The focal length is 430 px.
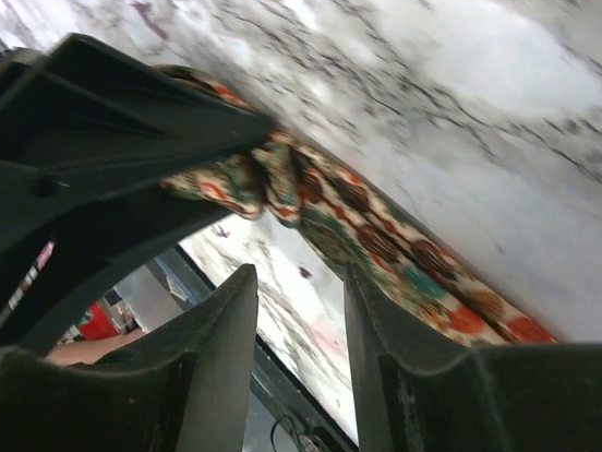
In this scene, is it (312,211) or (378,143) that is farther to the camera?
(312,211)

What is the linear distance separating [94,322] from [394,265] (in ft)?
3.69

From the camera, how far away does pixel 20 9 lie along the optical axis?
34.6 centimetres

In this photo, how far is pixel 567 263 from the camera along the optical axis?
0.11 m

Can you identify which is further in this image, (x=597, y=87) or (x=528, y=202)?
(x=528, y=202)

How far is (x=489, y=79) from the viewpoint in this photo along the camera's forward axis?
101 mm

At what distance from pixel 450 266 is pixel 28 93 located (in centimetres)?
15.1

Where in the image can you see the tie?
(401, 245)

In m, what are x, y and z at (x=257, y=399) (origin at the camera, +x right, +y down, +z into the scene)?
(-0.046, 0.185, 0.465)

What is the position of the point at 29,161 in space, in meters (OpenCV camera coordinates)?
(-0.088, -0.021, 0.141)

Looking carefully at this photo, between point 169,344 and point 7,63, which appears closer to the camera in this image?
point 169,344

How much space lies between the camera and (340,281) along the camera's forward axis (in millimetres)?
206

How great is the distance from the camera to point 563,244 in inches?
4.32

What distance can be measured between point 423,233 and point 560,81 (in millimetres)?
68

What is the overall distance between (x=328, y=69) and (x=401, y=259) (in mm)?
72

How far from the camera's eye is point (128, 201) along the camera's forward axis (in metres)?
0.19

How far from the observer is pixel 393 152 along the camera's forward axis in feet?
0.45

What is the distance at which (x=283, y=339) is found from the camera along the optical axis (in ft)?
1.02
